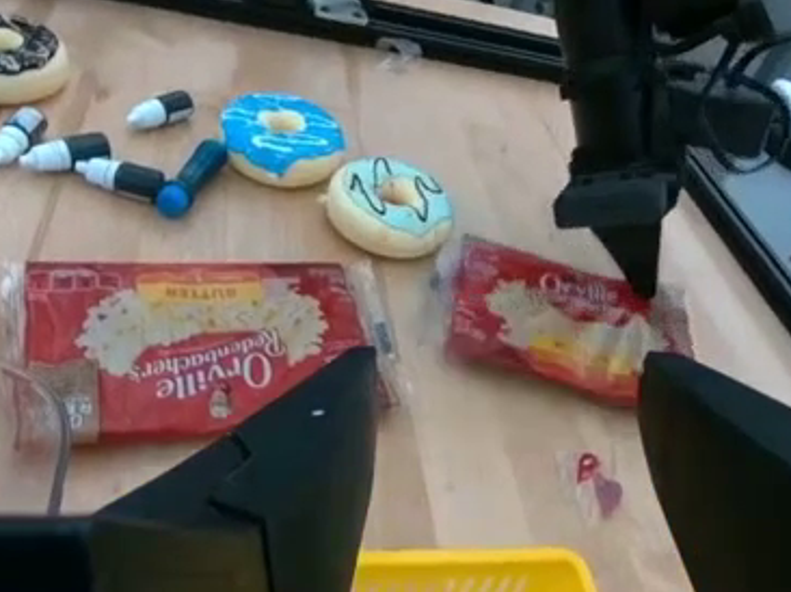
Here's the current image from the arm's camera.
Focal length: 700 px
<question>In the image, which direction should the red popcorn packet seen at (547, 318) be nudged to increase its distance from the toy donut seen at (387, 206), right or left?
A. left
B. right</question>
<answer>B</answer>
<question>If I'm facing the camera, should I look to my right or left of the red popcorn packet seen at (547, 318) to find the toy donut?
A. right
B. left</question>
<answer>A</answer>
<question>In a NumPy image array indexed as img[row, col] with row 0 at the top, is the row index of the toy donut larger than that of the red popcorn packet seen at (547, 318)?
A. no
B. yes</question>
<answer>A</answer>
